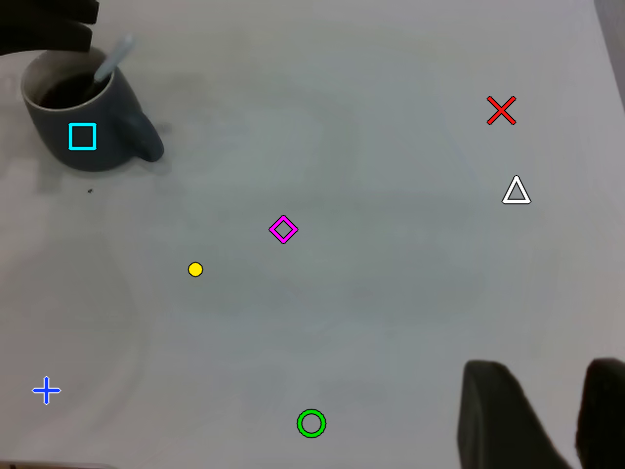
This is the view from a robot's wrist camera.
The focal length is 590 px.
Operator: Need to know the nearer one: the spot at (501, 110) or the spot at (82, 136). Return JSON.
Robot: {"answer": "spot at (82, 136)"}
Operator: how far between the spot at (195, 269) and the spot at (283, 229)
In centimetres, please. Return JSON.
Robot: {"answer_cm": 8.7}
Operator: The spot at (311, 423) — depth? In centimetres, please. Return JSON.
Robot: {"answer_cm": 46.3}
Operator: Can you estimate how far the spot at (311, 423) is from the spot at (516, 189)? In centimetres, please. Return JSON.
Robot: {"answer_cm": 29.3}
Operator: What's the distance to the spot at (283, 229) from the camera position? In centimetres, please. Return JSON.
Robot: {"answer_cm": 54.7}
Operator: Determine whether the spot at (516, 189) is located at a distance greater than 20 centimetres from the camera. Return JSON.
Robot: {"answer": true}
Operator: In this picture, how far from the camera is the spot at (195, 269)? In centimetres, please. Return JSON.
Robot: {"answer_cm": 52.7}
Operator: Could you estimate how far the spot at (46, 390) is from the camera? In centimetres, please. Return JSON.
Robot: {"answer_cm": 47.6}
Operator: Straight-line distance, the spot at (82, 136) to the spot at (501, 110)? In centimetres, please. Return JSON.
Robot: {"answer_cm": 40.9}
